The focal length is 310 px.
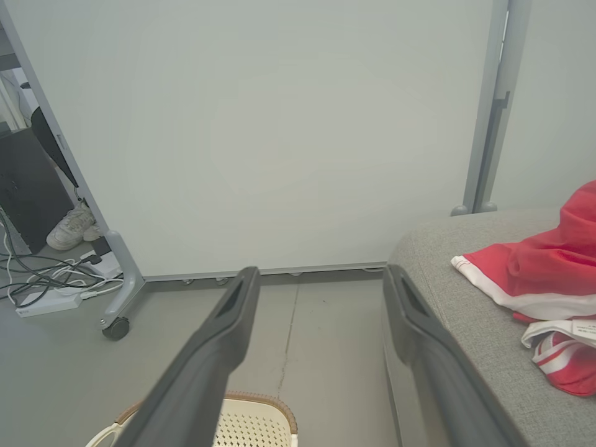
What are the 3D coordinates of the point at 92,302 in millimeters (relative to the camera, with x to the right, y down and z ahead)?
(-669, 257, 1005)

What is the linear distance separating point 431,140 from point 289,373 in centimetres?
62.4

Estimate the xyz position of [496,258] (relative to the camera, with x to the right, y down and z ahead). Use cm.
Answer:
(24.7, 4.3, 35.9)

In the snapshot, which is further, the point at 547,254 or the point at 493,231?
the point at 493,231

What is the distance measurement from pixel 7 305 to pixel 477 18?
1.571 metres

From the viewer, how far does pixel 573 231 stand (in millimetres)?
248

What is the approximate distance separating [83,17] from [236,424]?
824 mm

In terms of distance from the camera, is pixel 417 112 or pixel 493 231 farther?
pixel 417 112

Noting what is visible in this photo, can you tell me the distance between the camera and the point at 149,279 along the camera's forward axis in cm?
95.8

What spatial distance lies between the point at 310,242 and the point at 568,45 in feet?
2.312

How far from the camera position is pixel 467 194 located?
75.1 cm

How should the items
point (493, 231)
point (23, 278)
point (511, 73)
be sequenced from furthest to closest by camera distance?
point (23, 278) > point (511, 73) > point (493, 231)

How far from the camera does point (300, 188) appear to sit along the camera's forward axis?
777mm

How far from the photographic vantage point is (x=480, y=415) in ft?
0.172

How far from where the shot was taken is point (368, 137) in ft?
2.315

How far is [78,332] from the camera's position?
34.78 inches

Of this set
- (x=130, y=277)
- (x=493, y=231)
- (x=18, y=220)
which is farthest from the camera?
(x=18, y=220)

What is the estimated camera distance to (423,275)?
0.404 metres

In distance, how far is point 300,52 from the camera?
63.9cm

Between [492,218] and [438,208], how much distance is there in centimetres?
31.2

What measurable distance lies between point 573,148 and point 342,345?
2.351 feet

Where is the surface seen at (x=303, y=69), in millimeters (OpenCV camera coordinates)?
(12, -316, 653)

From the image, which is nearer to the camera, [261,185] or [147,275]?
[261,185]
